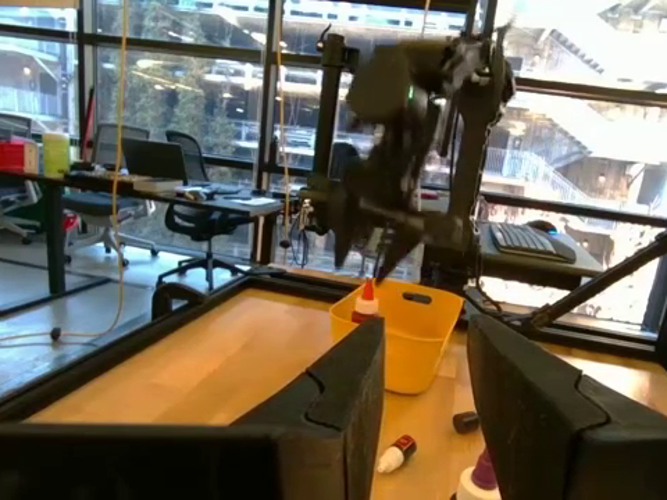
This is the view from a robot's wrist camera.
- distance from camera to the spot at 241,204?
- 6.6 ft
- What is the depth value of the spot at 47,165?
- 7.3 ft
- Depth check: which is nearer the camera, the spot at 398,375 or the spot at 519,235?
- the spot at 398,375
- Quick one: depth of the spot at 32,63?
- 12.0 ft
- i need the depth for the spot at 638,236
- 8.6 ft
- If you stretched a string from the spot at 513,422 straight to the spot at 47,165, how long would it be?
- 8.5 ft
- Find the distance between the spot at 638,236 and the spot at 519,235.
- 6.5 ft
